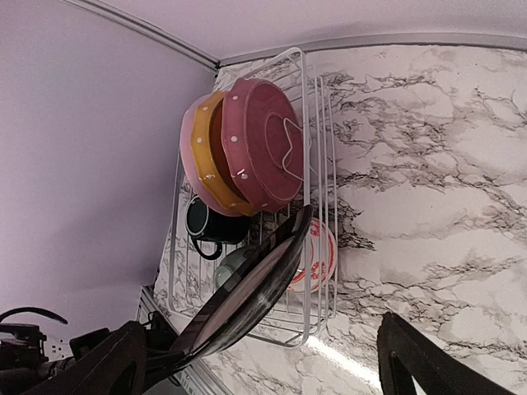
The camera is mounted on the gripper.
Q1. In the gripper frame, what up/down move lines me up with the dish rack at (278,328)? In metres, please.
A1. The TCP, moving up or down in the gripper's frame to center on the dish rack at (278,328), needs to go 0.31 m down.

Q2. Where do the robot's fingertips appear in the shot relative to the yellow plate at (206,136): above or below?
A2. In the shot, the robot's fingertips are below the yellow plate at (206,136).

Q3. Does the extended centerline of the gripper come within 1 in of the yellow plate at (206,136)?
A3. no

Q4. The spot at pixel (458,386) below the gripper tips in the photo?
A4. Yes.

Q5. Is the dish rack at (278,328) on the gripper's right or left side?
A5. With the gripper as reference, the dish rack at (278,328) sits to the right.

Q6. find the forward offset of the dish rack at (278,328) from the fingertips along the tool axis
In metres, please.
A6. Counting only the direction the gripper points, the dish rack at (278,328) is ahead of the jaw tips by 0.23 m.

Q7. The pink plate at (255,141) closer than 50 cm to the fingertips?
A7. yes

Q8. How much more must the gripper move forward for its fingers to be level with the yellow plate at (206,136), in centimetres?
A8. The axial distance from the jaws to the yellow plate at (206,136) is 28 cm.

